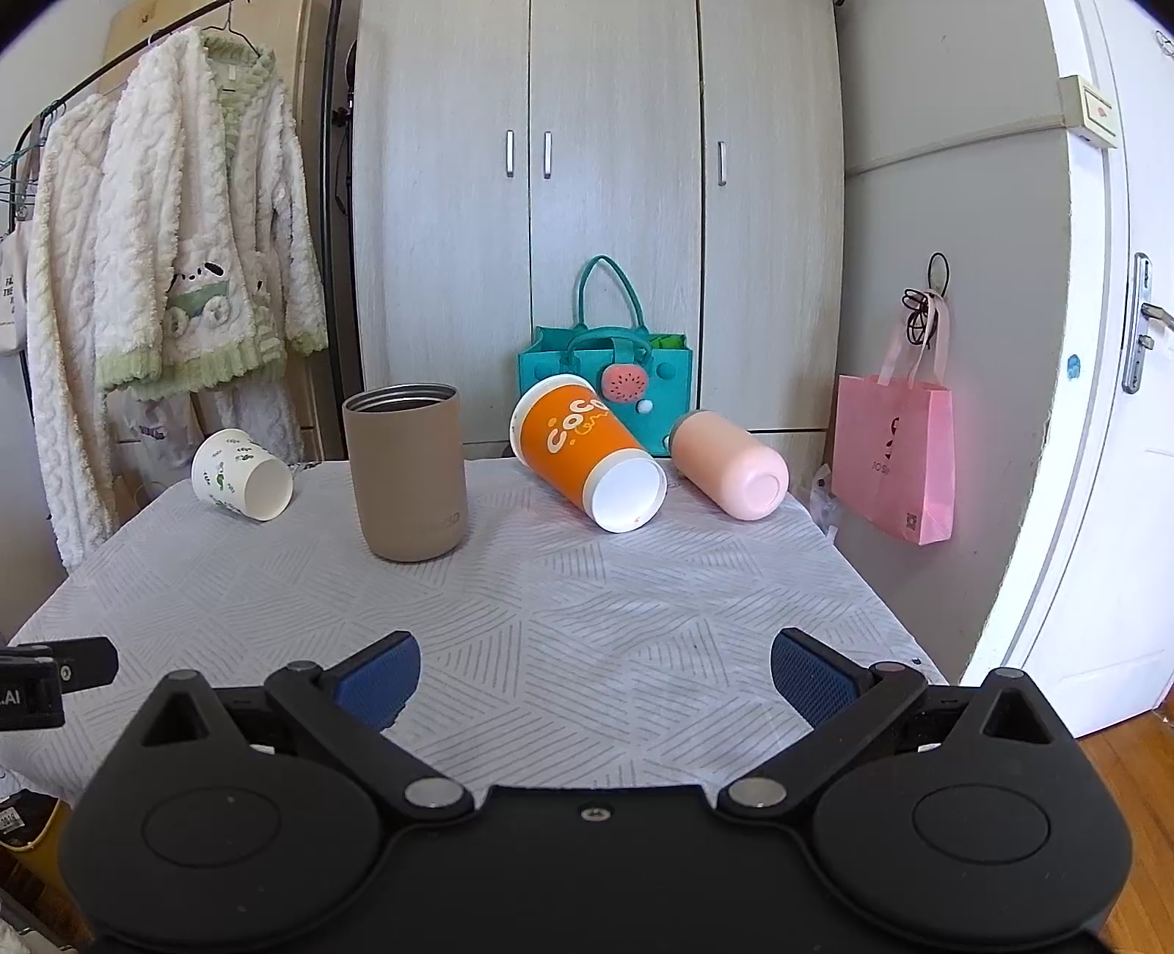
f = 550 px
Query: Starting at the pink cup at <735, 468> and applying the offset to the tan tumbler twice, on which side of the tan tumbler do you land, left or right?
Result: left
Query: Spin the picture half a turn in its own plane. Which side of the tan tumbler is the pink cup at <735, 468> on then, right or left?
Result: left
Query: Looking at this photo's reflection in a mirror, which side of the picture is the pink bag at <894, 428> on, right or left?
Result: left
